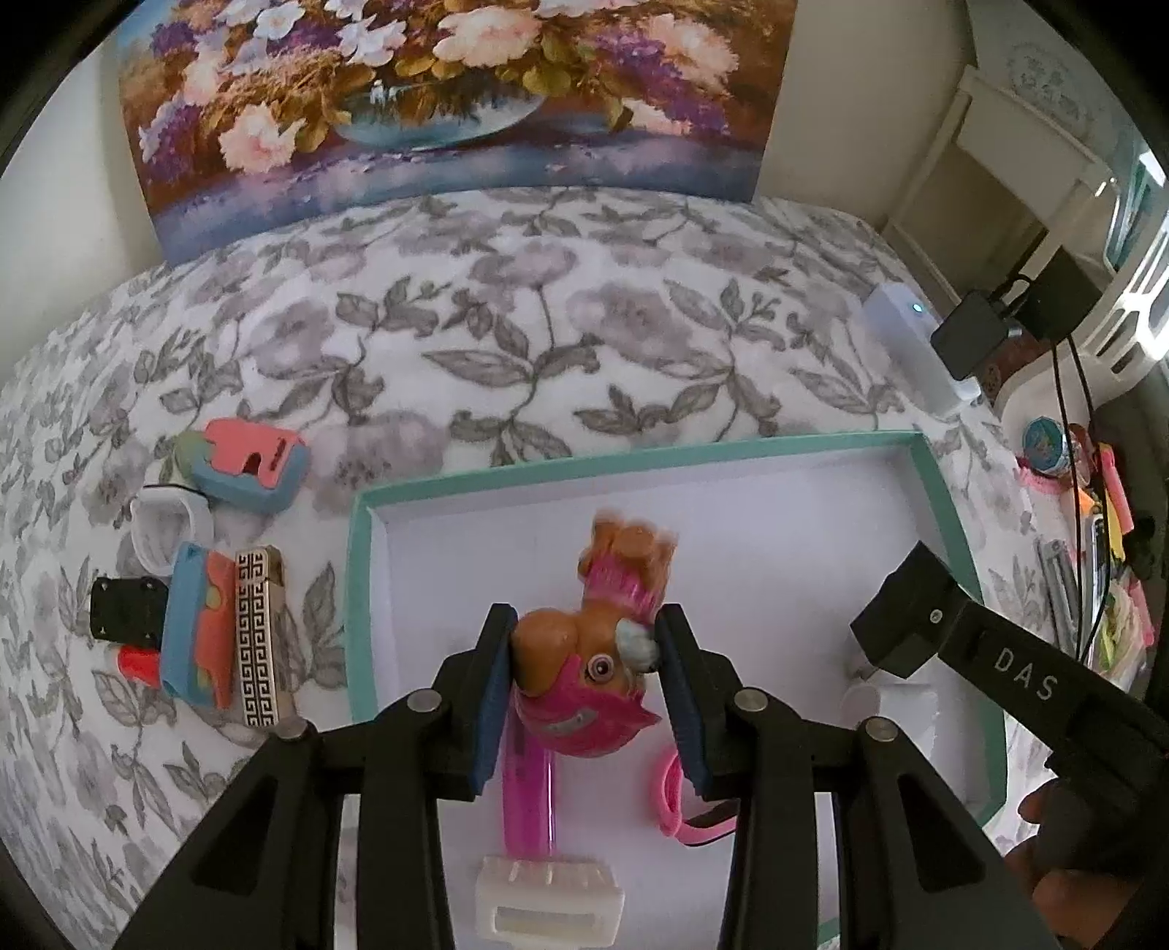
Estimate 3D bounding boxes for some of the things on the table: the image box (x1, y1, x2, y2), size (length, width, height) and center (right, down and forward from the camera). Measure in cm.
1. blue and orange eraser: [183, 418, 309, 514]; [8.8, 4.0, 2.0]; [-17.5, -0.8, 17.9] cm

